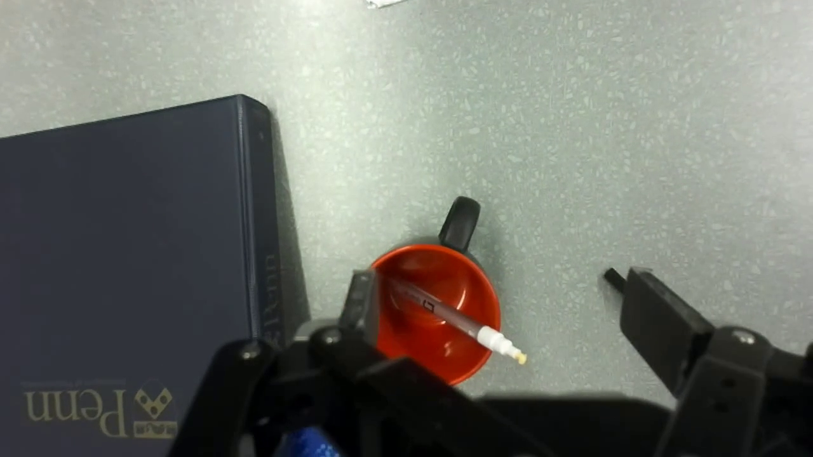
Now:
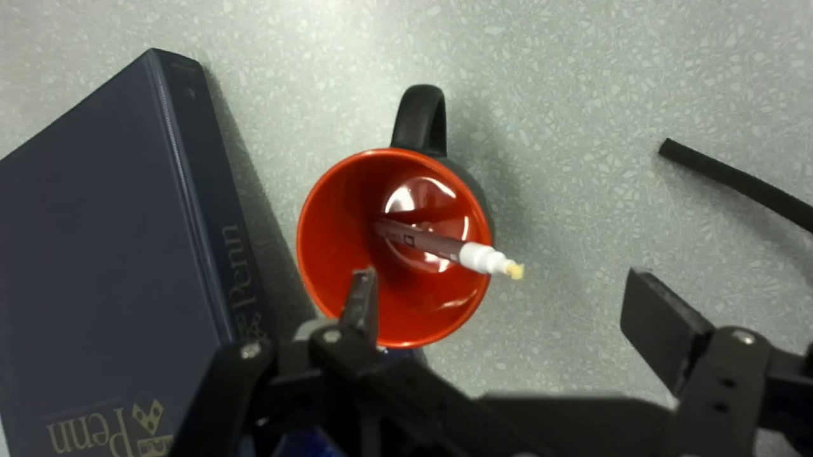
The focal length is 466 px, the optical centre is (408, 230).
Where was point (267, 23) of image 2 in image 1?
[337, 95]
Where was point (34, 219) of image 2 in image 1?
[67, 200]
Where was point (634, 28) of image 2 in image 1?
[607, 188]
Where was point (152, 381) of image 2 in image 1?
[166, 372]
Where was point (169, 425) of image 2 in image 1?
[175, 413]
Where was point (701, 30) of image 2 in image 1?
[648, 202]
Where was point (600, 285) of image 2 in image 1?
[543, 358]
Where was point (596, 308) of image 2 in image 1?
[536, 374]
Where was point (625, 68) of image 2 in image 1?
[596, 212]
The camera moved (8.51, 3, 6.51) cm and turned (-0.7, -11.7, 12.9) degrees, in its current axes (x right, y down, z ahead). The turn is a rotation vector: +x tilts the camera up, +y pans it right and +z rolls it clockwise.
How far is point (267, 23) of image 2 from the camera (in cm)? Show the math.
Match in image 1: (337, 95)
Lens distortion: small
Without the rotation = (337, 95) rotated by (0.7, 11.7, -12.9) degrees = (403, 100)
Parallax in x = 403 - 267 = 136 px
Pixels from centre = 403 - 408 = -5 px
Depth = (focal length · move right - pixels from centre · move ahead) / parallax = (466 · 8.51 - (-5) · 6.51) / 136 = (3965.66 - (-32.55)) / 136 = 3998.21 / 136 = 29.4 cm
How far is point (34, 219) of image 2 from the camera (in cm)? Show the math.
Match in image 1: (67, 200)
Lens distortion: small
Without the rotation = (67, 200) rotated by (0.7, 11.7, -12.9) degrees = (196, 256)
Parallax in x = 196 - 34 = 162 px
Pixels from centre = 196 - 408 = -212 px
Depth = (focal length · move right - pixels from centre · move ahead) / parallax = (466 · 8.51 - (-212) · 6.51) / 162 = (3965.66 - (-1380.12)) / 162 = 5345.78 / 162 = 33.0 cm
